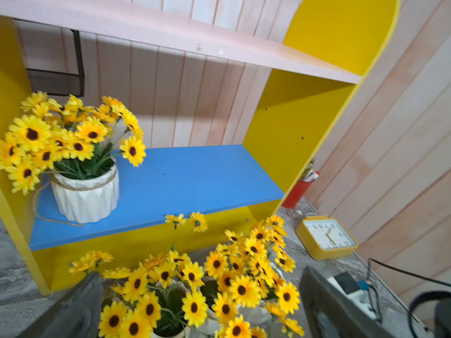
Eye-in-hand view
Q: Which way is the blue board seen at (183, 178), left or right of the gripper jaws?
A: left
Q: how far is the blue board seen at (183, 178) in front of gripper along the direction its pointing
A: 30.8 centimetres
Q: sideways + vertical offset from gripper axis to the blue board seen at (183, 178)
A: left 3.8 centimetres, then down 13.4 centimetres
